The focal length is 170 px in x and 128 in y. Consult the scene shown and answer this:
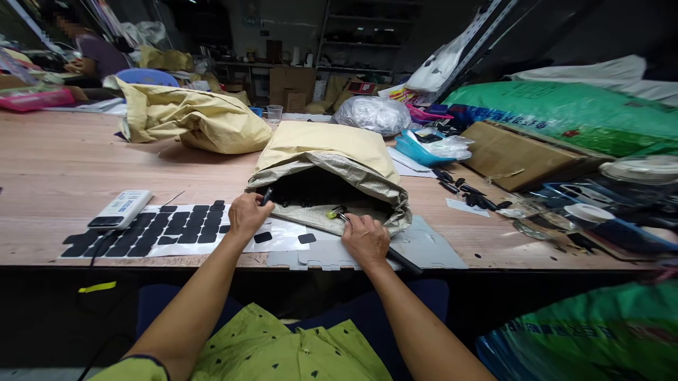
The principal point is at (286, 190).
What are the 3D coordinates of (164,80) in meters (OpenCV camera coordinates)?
(-0.834, -0.997, 1.130)

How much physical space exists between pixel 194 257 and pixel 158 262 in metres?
0.068

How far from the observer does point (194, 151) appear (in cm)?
68.8

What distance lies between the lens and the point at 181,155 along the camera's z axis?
0.661m

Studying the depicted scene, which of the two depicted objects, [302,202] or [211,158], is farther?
[211,158]

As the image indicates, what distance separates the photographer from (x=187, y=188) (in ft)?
1.676

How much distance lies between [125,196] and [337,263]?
568 mm

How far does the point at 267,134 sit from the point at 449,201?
0.717 metres

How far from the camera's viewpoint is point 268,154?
50.4 centimetres

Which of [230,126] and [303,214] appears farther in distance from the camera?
[230,126]

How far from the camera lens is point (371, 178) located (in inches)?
14.37

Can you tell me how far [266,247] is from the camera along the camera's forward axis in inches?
14.41

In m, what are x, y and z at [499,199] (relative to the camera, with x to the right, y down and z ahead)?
(0.729, 0.043, 0.561)

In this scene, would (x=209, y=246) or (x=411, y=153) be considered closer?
(x=209, y=246)

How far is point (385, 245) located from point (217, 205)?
0.428 meters

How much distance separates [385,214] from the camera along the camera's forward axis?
0.471m

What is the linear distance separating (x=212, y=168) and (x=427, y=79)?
131.1 centimetres

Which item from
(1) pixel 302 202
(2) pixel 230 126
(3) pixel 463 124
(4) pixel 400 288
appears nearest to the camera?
(4) pixel 400 288

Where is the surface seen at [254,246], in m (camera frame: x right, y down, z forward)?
(-0.069, 0.169, 0.367)

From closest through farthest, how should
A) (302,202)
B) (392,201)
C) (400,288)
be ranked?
1. (400,288)
2. (392,201)
3. (302,202)

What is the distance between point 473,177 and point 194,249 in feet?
3.293

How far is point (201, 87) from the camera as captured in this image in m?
2.053

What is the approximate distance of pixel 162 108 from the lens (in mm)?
487
